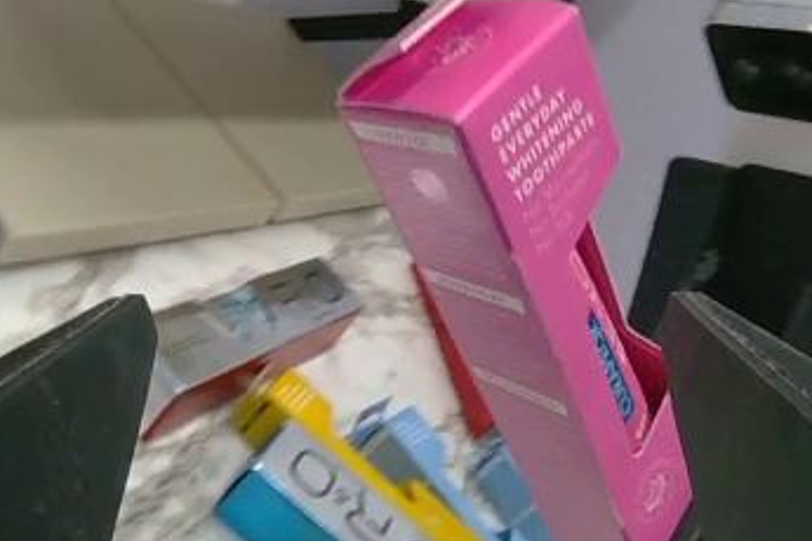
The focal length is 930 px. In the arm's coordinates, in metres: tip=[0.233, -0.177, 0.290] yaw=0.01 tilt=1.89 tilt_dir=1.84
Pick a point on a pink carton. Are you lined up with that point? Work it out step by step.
Pink carton: pixel (478, 123)
Spot straight below the gripper: below the picture
Offset right in the picture ~ -0.006 m
Offset up in the picture ~ 0.016 m
Picture right, in the arm's axes = (cos(yaw), sin(yaw)) = (cos(0.01), sin(0.01)) = (1.000, 0.010)
Picture up, in the arm's axes = (-sin(yaw), cos(yaw)) = (-0.010, 1.000)
Move = offset right * picture right + offset up * picture up = -0.006 * (1.000, 0.010) + 0.016 * (-0.010, 1.000) = (-0.006, 0.016) m
Goal = tip + move = (0.233, -0.177) + (-0.006, 0.016) = (0.227, -0.161) m
Length of the move = sqrt((-0.006)**2 + 0.016**2) = 0.017 m
Lined up (within 0.02 m)? 0.017 < 0.02, so yes
